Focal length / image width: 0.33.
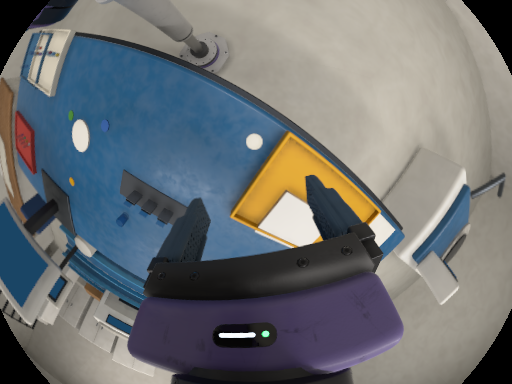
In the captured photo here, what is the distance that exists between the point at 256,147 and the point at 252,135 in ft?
0.105

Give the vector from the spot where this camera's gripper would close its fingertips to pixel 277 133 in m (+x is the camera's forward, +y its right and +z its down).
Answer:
(0.245, 0.054, -0.151)

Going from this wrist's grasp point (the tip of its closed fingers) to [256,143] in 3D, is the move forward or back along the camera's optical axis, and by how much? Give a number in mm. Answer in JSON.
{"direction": "forward", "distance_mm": 252}

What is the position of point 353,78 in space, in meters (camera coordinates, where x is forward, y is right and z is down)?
(0.988, 0.783, -0.912)

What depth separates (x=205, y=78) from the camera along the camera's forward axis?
13.07 inches

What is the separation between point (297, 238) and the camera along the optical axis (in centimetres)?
52.1

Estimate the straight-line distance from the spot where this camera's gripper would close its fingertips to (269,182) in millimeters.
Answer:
294

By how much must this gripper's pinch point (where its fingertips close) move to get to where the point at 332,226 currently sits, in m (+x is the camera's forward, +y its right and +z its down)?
(-0.068, 0.043, 0.012)

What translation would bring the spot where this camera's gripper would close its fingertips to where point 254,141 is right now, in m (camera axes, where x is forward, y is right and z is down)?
(0.250, -0.003, -0.131)

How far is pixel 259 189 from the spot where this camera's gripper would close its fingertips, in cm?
30.0

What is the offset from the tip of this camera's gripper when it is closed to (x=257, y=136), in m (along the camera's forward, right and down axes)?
(0.244, 0.005, -0.142)

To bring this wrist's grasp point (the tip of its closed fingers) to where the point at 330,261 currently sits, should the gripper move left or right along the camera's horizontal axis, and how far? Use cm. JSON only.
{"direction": "right", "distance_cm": 2.8}

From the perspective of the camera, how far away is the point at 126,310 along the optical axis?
2.199 meters

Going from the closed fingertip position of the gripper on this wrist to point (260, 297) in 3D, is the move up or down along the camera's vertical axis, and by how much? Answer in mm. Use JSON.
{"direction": "down", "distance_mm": 28}

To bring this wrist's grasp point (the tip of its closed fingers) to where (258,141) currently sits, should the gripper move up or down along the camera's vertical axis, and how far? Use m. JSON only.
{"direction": "up", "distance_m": 0.131}

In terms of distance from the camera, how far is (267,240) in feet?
1.839

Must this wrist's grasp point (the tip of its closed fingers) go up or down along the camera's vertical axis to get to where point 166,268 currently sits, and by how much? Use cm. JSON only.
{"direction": "down", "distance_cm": 2.8}

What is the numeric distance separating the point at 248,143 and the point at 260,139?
1.22 inches

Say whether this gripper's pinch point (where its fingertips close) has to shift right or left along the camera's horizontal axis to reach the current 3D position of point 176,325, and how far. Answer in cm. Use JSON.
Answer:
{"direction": "left", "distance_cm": 2.5}

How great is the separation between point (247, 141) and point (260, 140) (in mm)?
32
